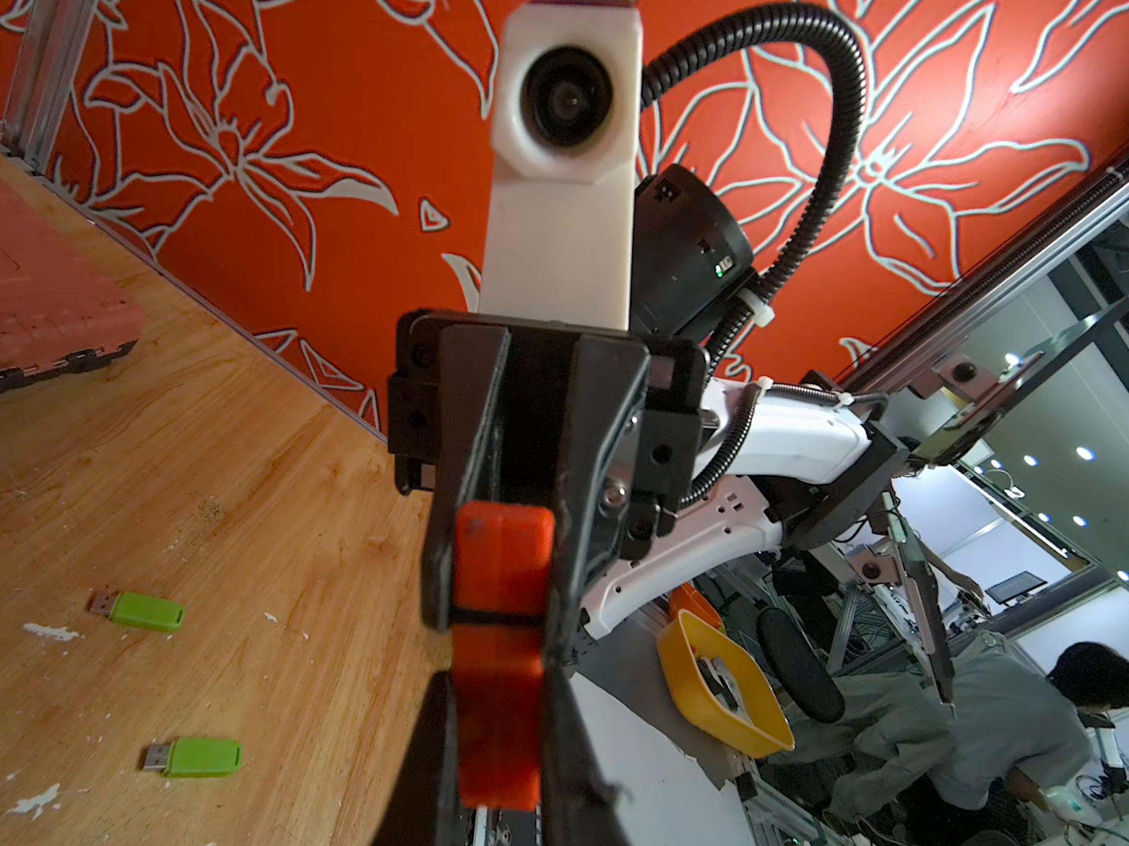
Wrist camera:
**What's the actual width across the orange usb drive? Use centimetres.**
1.5 cm

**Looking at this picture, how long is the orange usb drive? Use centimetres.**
5.3 cm

